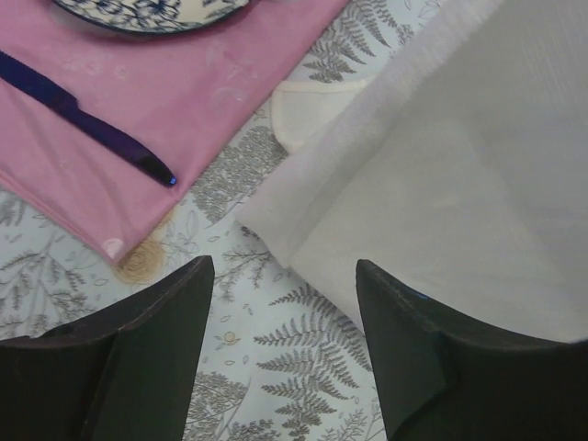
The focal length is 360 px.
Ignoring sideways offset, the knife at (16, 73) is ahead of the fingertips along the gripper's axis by 0.180 meters.
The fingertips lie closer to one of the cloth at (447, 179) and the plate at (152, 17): the cloth.
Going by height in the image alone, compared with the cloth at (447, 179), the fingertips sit lower.
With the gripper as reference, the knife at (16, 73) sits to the left.
